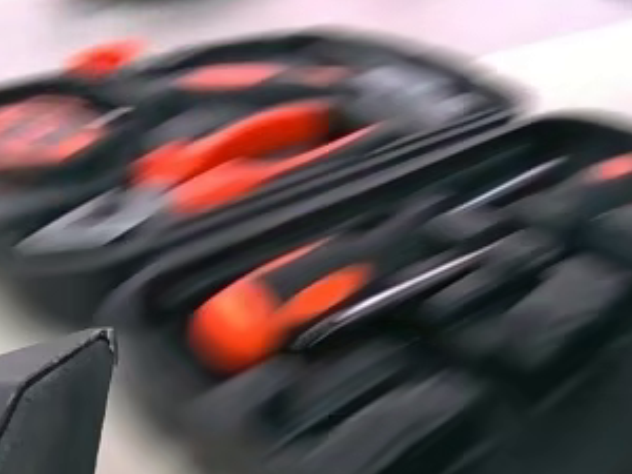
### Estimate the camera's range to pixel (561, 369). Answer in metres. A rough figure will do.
Pixel (561, 369) sits about 0.23 metres away.

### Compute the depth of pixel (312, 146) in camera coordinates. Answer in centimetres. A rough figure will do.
35 centimetres, roughly.

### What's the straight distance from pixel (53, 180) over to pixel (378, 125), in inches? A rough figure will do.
Roughly 5 inches.

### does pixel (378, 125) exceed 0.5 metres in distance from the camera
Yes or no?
no

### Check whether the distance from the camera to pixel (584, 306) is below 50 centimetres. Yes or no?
yes

